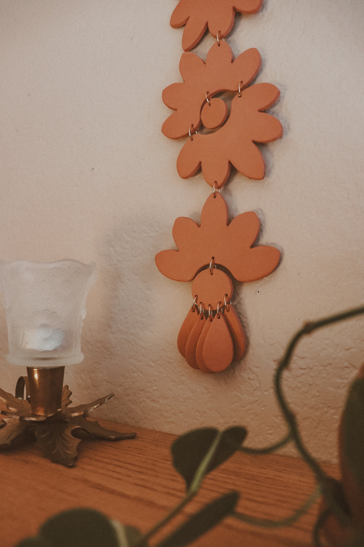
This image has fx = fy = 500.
| the scalloped clay flower located at column 233, row 137 / the teardrop clay piece located at column 218, row 346 distance (centimetres) | 19.5 |
| distance camera to the scalloped clay flower located at column 233, row 137 (centimetres) | 47.2 |
| the round clay disc located at column 211, row 288 camera distance (centimetres) | 46.3 |
| the spot at pixel column 100, row 315/the clay leaf shape located at column 218, row 245 farther from lens | spot at pixel column 100, row 315 |
| Euclidean the spot at pixel column 193, row 319–the clay leaf shape located at column 218, row 245 (centimetres) | 7.3 |
| distance from camera to the teardrop clay piece located at column 218, row 346 (centimetres) | 45.0 |
| viewer distance to the spot at pixel column 24, row 337 (centimetres) | 44.5 |
| camera depth of the spot at pixel column 193, row 319 (centimetres) | 47.0 |
